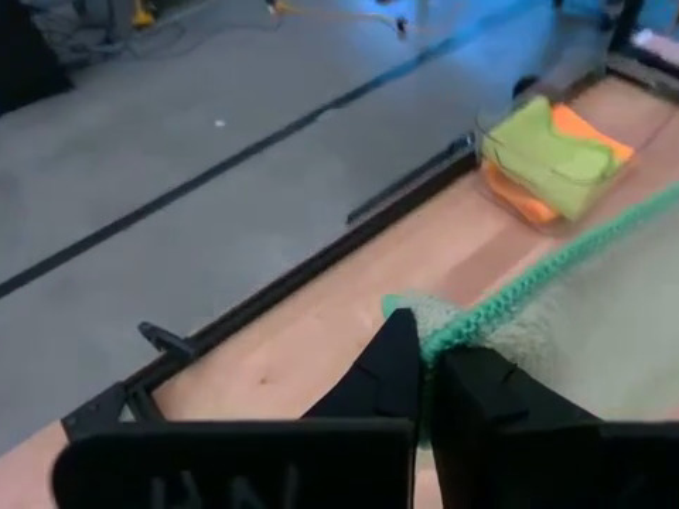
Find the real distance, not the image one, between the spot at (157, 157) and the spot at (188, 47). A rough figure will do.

Approx. 3 feet.

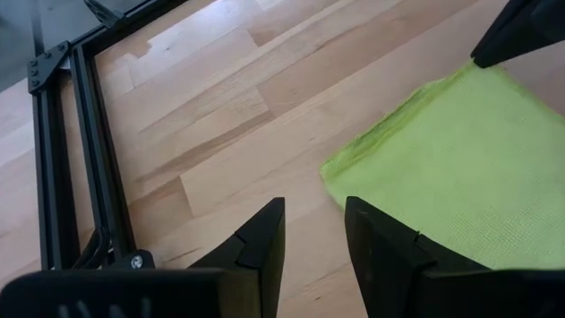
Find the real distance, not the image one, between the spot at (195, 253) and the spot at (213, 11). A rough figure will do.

Approx. 1 foot.

